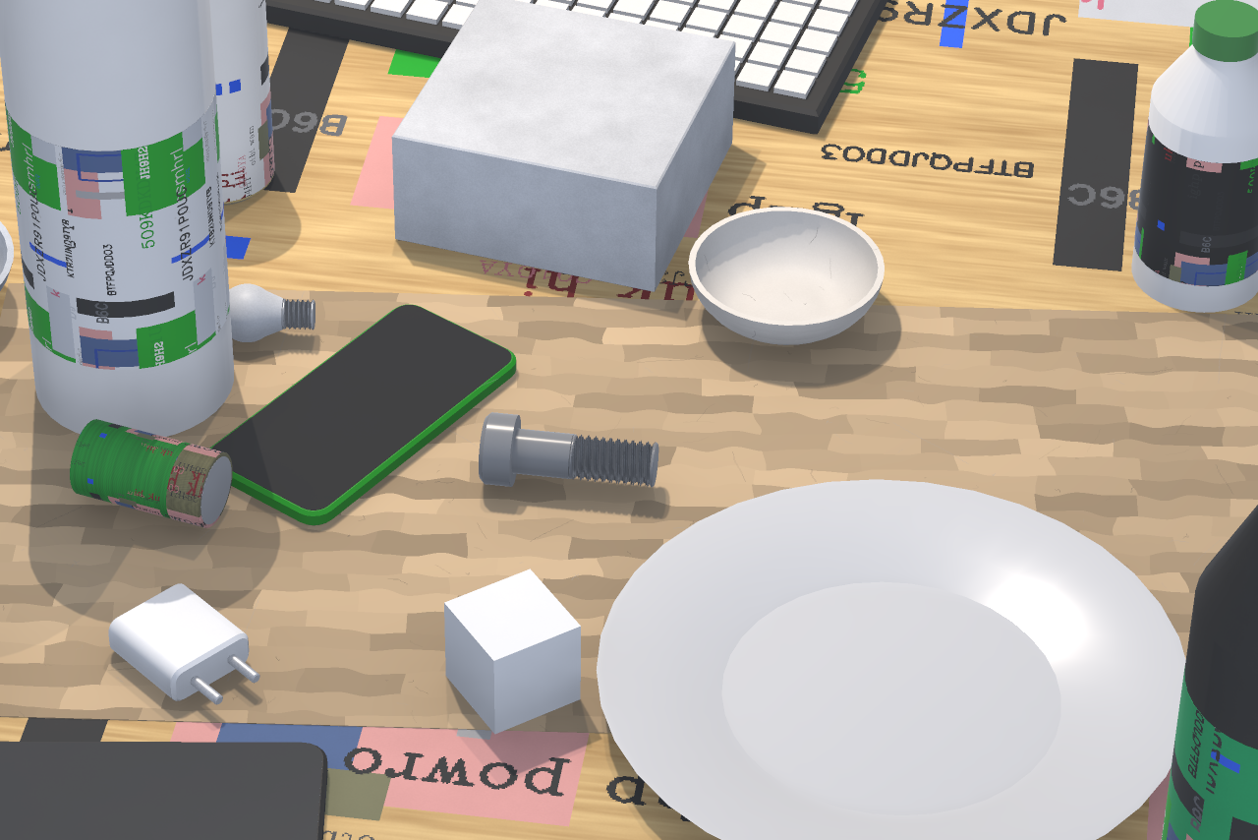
I'm wondering how far the cube at (512, 651) is from pixel (1063, 155). Use cm. Leave out the unit.
Answer:
47
Taking depth into account, what's the distance between pixel (624, 775) and the bulb at (265, 313), in cm? Leave out the unit.
Answer:
32
What's the camera depth reading for the cube at (512, 651), in cm? Leave out the unit.
Answer:
158
What's the depth of pixel (648, 167) in this frame, in cm? Leave out the unit.
Answer:
180
What's the distance to the bulb at (265, 313) from the camera position, in cm? Leave out the unit.
Answer:
178
